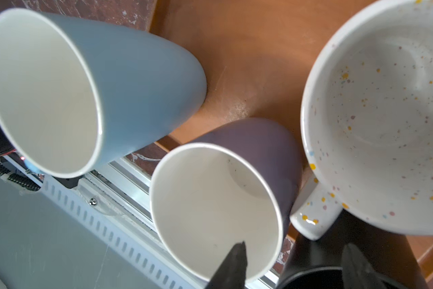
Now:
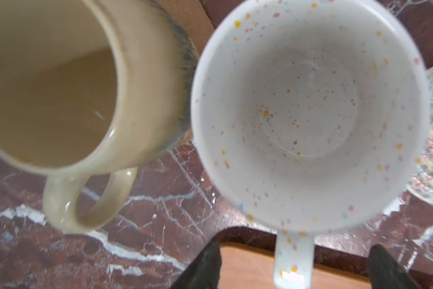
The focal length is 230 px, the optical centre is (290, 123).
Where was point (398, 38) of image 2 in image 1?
moved
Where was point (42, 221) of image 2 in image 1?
out of view
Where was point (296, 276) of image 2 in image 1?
moved
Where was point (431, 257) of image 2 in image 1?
out of view
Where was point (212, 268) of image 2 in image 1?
on the gripper
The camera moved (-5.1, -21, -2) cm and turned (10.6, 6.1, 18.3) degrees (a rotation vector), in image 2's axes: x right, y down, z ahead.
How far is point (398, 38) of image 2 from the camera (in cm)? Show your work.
Same point in image 1: it moved, so can't triangulate
Depth by eye ≈ 8.0 cm
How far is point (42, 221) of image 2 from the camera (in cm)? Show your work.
Same point in image 1: out of view, so can't triangulate
Depth by eye ≈ 22.3 cm
